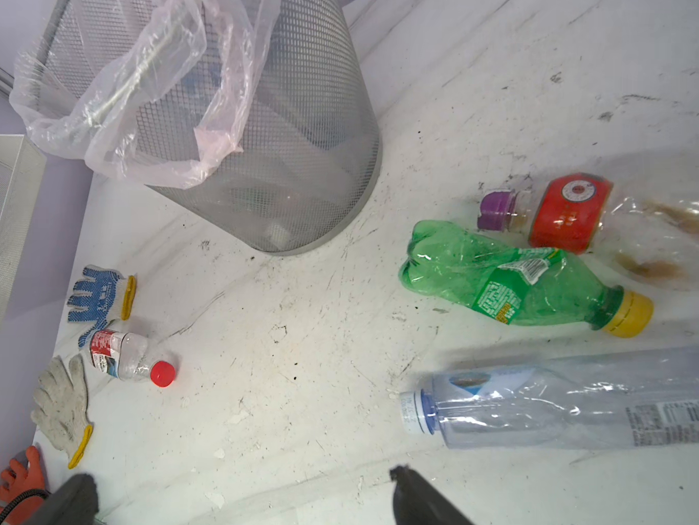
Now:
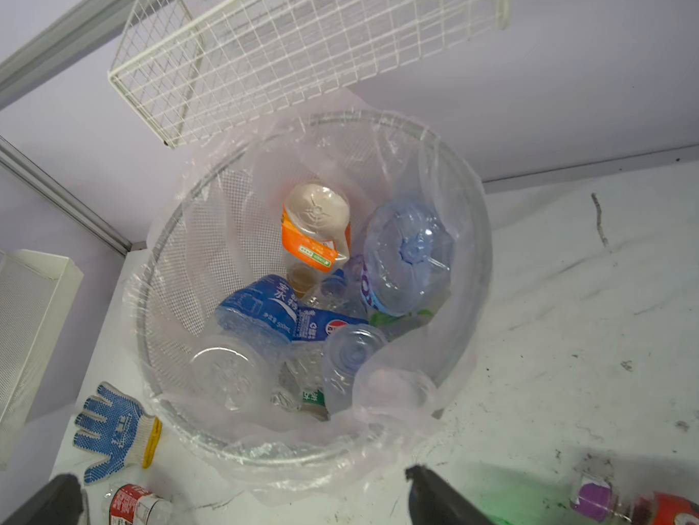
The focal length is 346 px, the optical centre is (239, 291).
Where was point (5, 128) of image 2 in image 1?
out of view
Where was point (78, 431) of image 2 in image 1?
[71, 309]
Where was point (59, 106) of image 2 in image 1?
out of view
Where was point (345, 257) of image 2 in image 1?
hidden
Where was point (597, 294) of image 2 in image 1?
[532, 18]
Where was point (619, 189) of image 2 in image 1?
out of view
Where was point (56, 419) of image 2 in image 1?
[53, 308]
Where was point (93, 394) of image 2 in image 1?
[80, 277]
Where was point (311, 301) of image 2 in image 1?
hidden
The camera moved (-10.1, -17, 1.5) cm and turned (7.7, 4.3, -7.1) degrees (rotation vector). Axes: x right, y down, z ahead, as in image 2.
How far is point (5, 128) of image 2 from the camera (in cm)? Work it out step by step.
In image 1: out of view, so can't triangulate
Depth by eye: about 61.7 cm
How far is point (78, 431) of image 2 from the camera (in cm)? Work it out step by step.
In image 1: (71, 309)
Lens distortion: small, but non-square pixels can throw off triangulation
Depth by eye: about 67.3 cm
